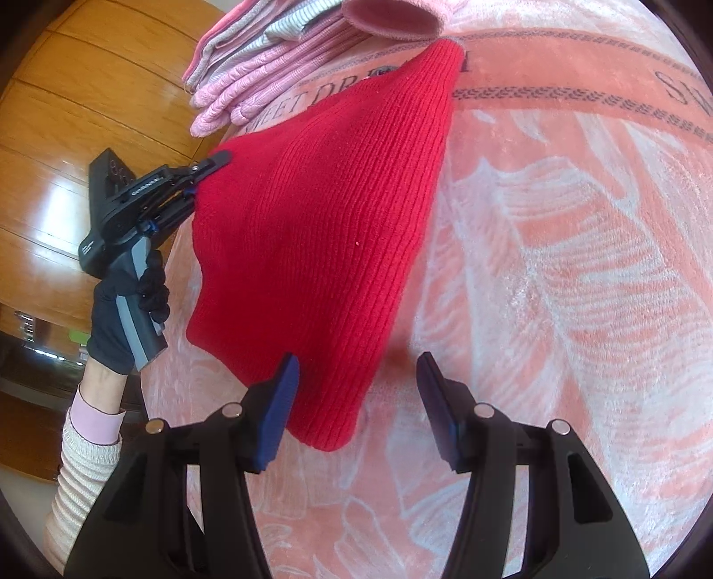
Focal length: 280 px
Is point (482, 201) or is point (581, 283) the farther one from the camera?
point (482, 201)

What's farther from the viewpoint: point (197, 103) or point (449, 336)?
point (197, 103)

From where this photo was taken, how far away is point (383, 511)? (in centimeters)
11.2 cm

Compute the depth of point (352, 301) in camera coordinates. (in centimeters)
12.5 cm

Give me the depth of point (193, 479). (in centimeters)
22.4 cm

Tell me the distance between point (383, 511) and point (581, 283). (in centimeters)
15.0 cm

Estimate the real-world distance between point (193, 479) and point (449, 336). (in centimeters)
33.3 cm

